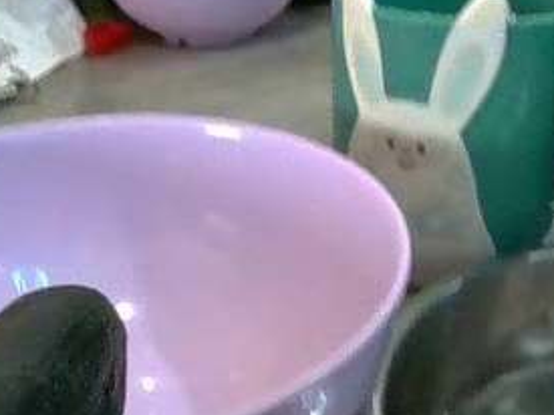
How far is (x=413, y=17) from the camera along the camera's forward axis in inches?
9.05

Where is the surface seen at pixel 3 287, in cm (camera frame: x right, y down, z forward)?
(-7.4, 2.2, 22.6)

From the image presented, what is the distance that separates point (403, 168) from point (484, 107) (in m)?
0.030

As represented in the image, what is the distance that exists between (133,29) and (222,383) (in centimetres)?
38.1

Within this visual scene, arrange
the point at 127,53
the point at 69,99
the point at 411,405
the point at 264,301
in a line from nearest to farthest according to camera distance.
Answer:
the point at 411,405
the point at 264,301
the point at 69,99
the point at 127,53

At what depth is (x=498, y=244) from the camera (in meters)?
0.250

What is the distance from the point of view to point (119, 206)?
240mm

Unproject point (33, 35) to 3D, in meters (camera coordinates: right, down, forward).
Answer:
(-0.144, -0.101, 0.512)

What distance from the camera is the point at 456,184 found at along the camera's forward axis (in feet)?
0.783

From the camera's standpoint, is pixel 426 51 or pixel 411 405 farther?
pixel 426 51

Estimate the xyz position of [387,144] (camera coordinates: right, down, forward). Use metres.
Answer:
(0.033, -0.018, 0.244)

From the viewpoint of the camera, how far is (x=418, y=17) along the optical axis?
23.0 cm

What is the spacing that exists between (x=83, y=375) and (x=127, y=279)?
0.152 metres

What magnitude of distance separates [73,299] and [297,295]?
12.1cm

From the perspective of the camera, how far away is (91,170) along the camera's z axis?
0.788ft

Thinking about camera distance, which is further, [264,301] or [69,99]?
[69,99]

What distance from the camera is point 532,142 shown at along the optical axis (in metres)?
0.235

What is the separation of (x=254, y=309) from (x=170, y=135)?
0.058 meters

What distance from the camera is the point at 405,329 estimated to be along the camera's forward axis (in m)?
0.204

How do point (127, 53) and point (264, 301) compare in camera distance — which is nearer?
point (264, 301)

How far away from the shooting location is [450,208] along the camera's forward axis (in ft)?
0.800

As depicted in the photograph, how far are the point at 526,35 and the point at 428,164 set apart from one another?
0.045 metres

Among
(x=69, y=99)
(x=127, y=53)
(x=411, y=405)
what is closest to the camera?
(x=411, y=405)
